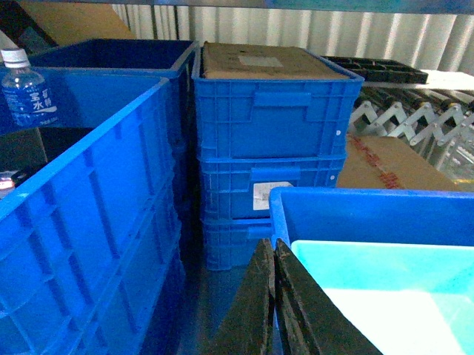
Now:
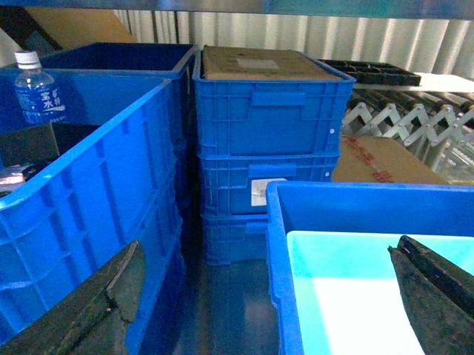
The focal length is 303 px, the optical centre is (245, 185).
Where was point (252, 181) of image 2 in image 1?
[255, 185]
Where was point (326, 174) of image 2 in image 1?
[332, 177]
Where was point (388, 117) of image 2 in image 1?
[394, 116]
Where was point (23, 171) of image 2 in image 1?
[12, 176]
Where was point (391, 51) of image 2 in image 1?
[396, 47]
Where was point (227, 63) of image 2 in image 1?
[228, 60]
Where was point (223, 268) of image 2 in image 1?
[223, 273]
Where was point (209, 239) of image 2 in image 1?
[209, 243]
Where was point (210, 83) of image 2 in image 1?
[210, 82]
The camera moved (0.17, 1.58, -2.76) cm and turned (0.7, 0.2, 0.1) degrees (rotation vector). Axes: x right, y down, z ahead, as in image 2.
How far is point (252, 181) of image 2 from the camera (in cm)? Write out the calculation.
Match in image 1: (255, 185)
Lens distortion: small
Corrected for the turn = (255, 185) rotated by (-0.7, -0.2, -0.1) degrees = (254, 189)
Disparity in y = 189 − 181 = 8 px, too small to triangulate
Depth ≈ 66.1 cm
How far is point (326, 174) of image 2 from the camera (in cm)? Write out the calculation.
Match in image 1: (332, 177)
Lens distortion: small
Corrected for the turn = (332, 177) rotated by (-0.7, -0.2, -0.1) degrees = (331, 181)
Disparity in y = 181 − 174 = 7 px, too small to triangulate
Depth ≈ 68.6 cm
